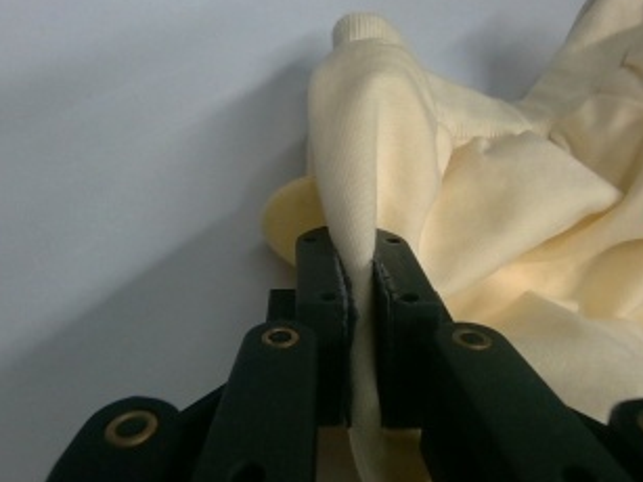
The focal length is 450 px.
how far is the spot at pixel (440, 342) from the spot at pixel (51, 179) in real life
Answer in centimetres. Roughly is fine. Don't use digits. Eleven centimetres.
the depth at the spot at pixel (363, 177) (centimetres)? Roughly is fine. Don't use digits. Ten centimetres.
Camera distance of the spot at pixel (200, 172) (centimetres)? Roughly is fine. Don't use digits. Fourteen centimetres.
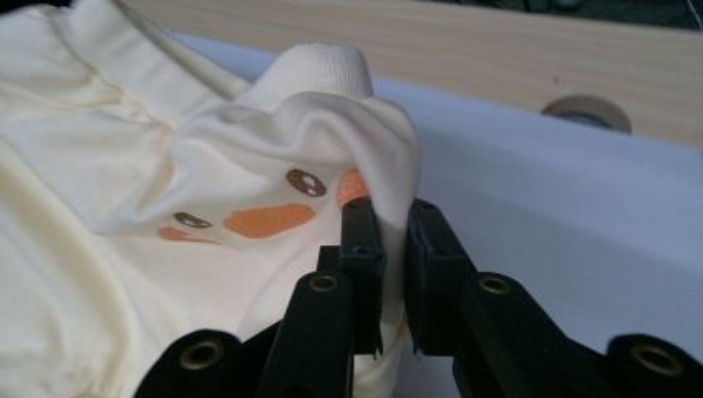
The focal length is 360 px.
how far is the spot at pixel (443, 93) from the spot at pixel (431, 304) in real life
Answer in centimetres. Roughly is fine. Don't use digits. Eighteen centimetres.
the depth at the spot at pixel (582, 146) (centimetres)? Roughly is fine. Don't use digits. Nineteen centimetres.
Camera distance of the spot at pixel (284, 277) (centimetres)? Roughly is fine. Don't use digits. Twelve centimetres.
